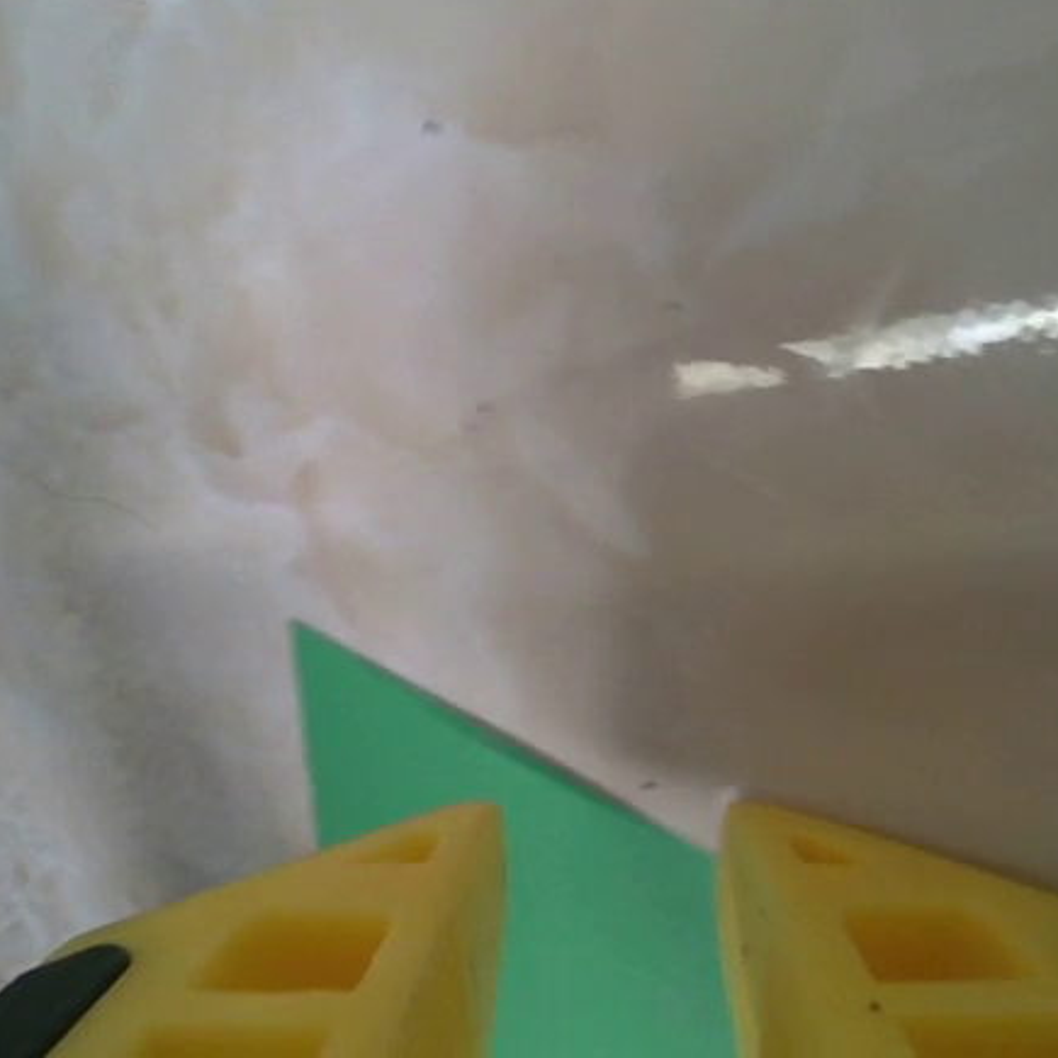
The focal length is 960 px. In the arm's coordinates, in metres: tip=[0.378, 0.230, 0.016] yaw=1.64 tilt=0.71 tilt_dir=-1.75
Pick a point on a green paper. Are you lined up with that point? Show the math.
Green paper: pixel (609, 974)
Spot straight below the gripper: (660, 813)
Gap right in the picture ≈ -0.008 m
Gap up in the picture ≈ -0.026 m
Picture right, in the arm's axes = (cos(yaw), sin(yaw)) = (cos(1.64), sin(1.64)) = (-0.069, 0.998)
Picture up, in the arm's axes = (-sin(yaw), cos(yaw)) = (-0.998, -0.069)
Move = gap right × picture right + gap up × picture up = -0.008 × (-0.069, 0.998) + (-0.026) × (-0.998, -0.069) = (0.026, -0.006) m
Goal = tip + move = (0.378, 0.230) + (0.026, -0.006) = (0.404, 0.224) m
Distance to move = √(0.026² + (-0.006)²) = 0.027 m
Lined up (within 0.02 m)? 0.027 ≥ 0.02, so no
